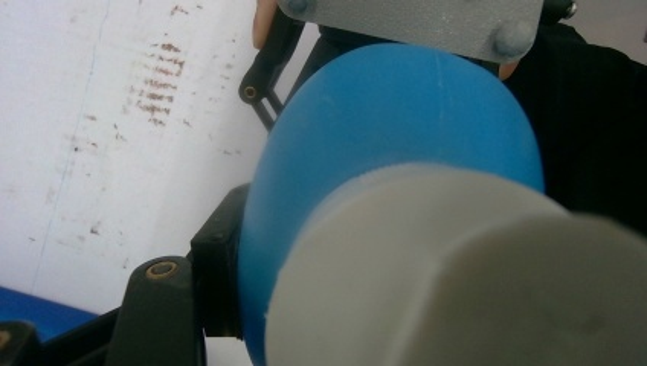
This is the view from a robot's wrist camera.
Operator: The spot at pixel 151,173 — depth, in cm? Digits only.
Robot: 30.2
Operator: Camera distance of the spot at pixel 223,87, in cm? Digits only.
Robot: 29.6
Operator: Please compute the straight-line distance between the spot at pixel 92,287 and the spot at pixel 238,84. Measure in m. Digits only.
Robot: 0.235
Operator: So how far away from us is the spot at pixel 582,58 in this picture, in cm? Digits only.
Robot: 35.6
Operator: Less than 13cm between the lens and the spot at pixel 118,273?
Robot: No.
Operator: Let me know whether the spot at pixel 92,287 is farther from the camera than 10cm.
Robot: Yes.
